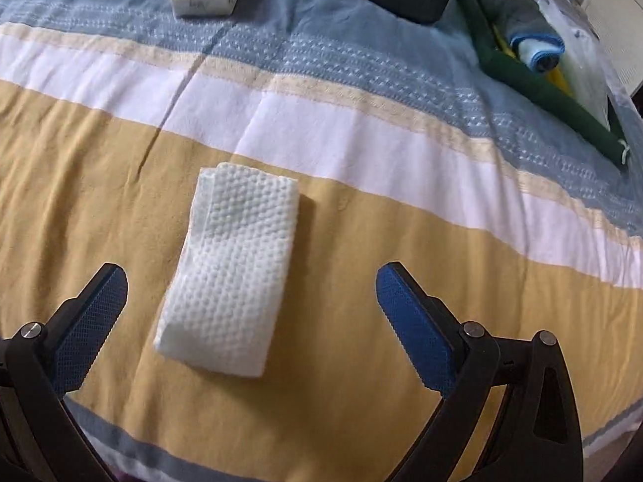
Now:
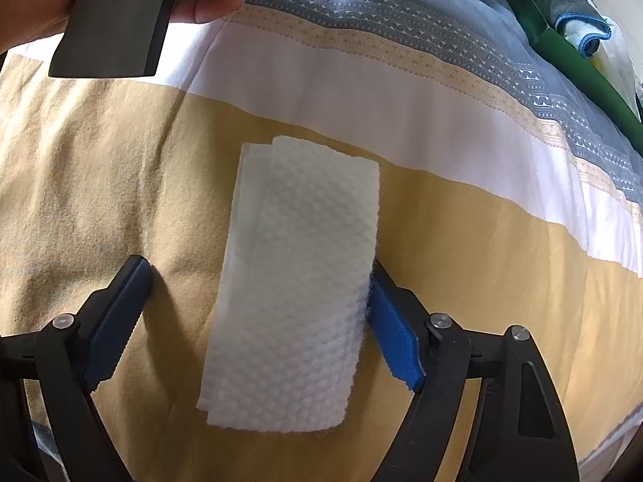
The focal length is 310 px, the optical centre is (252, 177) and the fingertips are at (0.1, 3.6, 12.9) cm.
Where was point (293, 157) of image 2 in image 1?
[229, 173]
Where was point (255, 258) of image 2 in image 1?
[201, 248]
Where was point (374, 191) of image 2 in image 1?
[291, 201]
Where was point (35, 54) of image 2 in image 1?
[50, 92]
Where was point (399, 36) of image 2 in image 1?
[334, 76]
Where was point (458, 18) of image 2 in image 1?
[398, 53]
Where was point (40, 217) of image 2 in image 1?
[56, 216]
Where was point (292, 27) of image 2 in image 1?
[245, 75]
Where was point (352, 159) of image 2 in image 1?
[275, 178]
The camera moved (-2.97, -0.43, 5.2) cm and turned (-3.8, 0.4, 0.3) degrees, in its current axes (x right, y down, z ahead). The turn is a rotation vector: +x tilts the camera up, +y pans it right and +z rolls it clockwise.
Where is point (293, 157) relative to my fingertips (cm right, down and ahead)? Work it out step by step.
In image 1: (229, 173)
Lens distortion: small
With the camera's turn undone = (229, 173) rotated by (3.8, -0.4, -0.3) degrees = (227, 153)
Shift in x = 227 - 293 = -66 px
Pixels from centre = 227 - 252 = -25 px
Depth = (focal length * move right - pixels from centre * move ahead) / shift = (310 * (-2.97) - (-25) * 5.2) / (-66) = (-920.7 - (-130)) / (-66) = -790.7 / (-66) = 12.0 cm
Right of the camera = (x - centre x) * depth / focal length = (293 - 252) * 12.0 / 310 = 1.6 cm
Down from the camera = (y - centre y) * depth / focal length = (157 - 177) * 12.0 / 310 = -0.8 cm
Offset = (right, down, depth) - fingertips = (1.6, -0.8, 12.0) - (0.1, 3.6, 12.9) = (1.5, -4.4, -0.9) cm
Between the fingers? no
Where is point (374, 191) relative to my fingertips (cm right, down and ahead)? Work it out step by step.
In image 1: (291, 201)
Lens distortion: too large to triangulate
Depth by eye: about 11.0 cm
Right of the camera: about 4.6 cm
Down from the camera: about 0.5 cm
Offset = (right, down, depth) - fingertips = (4.6, 0.5, 11.0) - (0.1, 3.6, 12.9) = (4.5, -3.1, -1.9) cm
Between the fingers? no
